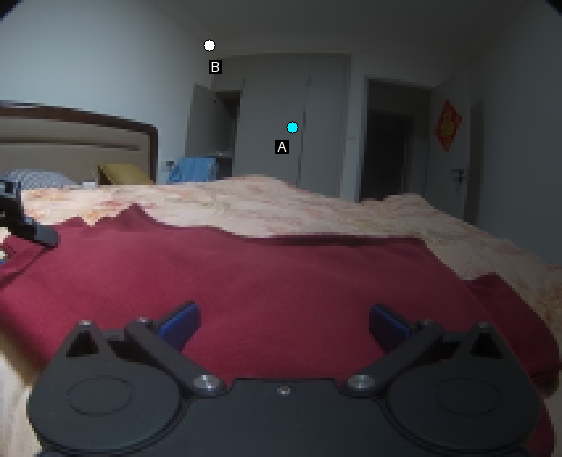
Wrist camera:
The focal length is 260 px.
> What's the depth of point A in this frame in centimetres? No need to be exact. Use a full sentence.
In camera coordinates, point A has a depth of 284 centimetres.
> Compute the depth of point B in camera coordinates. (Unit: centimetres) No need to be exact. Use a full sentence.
The camera is separated from point B by 262 centimetres.
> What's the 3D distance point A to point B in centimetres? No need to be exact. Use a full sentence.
The distance from point A to point B is 165 centimetres.
